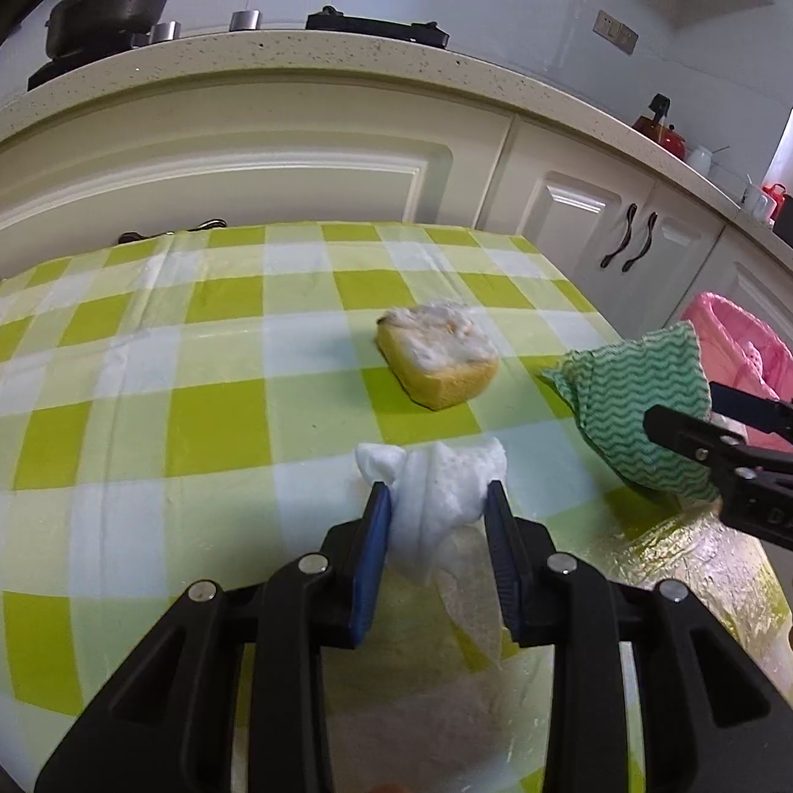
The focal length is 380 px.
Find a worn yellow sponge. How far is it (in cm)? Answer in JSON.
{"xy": [441, 356], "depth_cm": 20.4}
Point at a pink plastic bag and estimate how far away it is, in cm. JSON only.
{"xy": [743, 354], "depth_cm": 23.7}
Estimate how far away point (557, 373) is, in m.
0.254
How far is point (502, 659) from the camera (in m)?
0.130
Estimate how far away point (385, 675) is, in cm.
11.7
